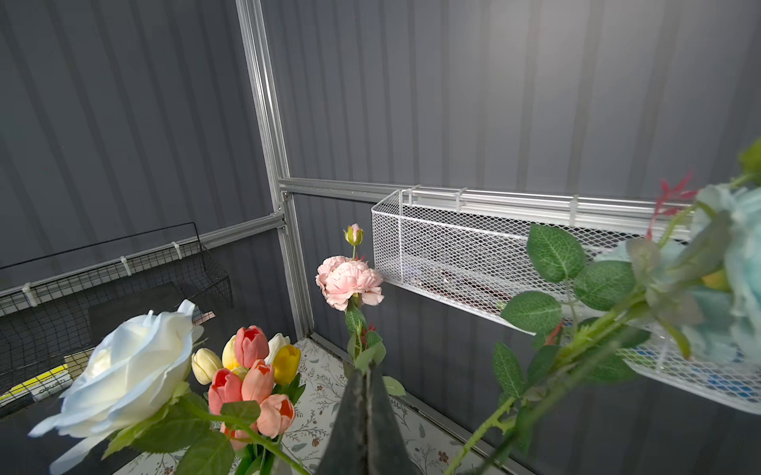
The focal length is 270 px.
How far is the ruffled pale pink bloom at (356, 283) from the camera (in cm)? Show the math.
Real size ≈ 7.5 cm
Opposite edges: (324, 289), (382, 279)
Size in the image = √((382 − 324)² + (289 − 279)²) = 59 px
Distance from the camera = focal length × real size ÷ size in the image = 270 × 7.5 ÷ 59 = 34.3 cm
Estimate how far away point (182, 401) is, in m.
0.19
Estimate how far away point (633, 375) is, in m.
0.18
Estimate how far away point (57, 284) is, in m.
0.46
